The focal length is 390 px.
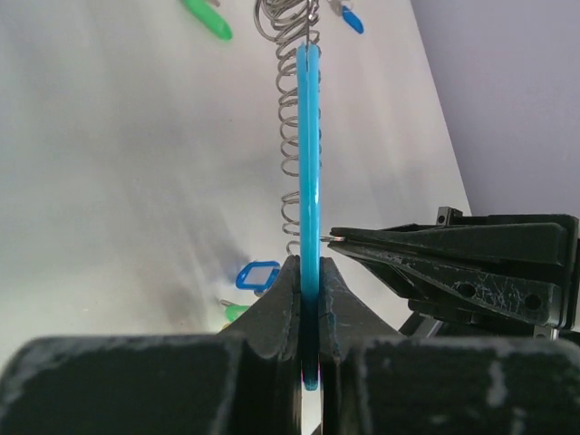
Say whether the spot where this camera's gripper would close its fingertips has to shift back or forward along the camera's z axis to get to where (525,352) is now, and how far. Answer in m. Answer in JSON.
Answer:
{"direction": "back", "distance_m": 0.118}

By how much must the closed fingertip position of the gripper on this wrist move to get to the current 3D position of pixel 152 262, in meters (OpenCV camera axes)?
(-0.092, 0.009, 0.097)

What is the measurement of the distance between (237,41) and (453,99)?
1.750 ft

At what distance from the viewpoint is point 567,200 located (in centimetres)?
65.4

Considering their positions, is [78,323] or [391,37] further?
[391,37]

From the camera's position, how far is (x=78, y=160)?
22.6 cm

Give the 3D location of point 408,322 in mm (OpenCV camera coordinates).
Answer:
(147, 129, 473)

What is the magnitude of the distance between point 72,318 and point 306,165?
172mm

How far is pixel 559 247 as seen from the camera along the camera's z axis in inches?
7.33

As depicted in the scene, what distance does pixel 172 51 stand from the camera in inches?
11.32

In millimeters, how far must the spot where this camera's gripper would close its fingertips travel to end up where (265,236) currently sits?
171

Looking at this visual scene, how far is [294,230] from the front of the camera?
0.344 m

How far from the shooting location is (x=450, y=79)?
2.370 ft

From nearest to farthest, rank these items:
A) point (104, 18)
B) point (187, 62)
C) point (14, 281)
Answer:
point (14, 281)
point (104, 18)
point (187, 62)

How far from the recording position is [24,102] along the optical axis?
213 millimetres

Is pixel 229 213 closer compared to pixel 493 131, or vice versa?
pixel 229 213

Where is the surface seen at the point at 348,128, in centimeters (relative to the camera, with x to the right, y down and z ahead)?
(6.8, -10.2, 44.5)

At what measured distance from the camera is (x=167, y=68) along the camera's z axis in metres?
0.282

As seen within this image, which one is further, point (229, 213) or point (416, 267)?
point (229, 213)

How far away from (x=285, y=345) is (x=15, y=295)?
17.8 cm

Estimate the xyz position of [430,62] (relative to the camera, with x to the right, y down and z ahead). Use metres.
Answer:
(0.272, -0.299, 0.738)

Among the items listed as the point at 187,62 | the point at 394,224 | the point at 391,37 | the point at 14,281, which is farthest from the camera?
the point at 391,37

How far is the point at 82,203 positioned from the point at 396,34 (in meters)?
0.551

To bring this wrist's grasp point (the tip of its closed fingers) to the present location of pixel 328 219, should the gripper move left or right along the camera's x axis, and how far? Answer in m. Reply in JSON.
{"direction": "right", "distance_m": 0.030}

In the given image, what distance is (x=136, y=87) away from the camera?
261 mm

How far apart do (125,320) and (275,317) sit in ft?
0.558

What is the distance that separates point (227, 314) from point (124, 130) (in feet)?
0.453
